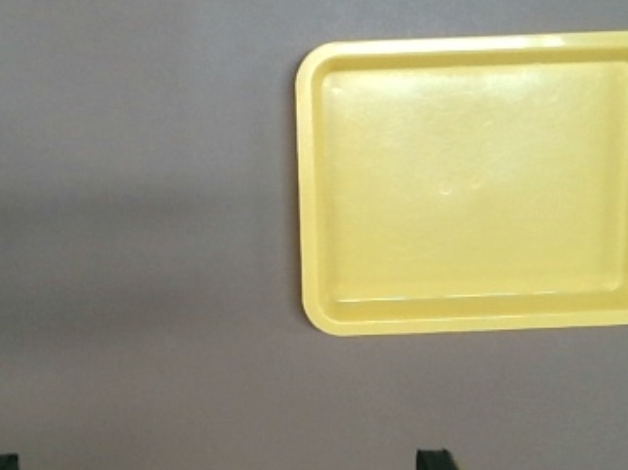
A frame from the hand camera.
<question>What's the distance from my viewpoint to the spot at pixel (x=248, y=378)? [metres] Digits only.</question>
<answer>0.657</answer>
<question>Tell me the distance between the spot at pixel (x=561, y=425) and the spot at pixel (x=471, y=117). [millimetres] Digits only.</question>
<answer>321</answer>
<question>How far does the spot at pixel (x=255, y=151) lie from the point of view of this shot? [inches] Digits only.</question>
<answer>24.1</answer>
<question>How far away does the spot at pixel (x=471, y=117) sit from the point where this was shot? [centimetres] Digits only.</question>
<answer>62.0</answer>
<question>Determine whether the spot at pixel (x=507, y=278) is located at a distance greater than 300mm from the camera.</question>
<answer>Yes.</answer>
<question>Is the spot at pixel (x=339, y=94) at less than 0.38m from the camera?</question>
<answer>No.</answer>
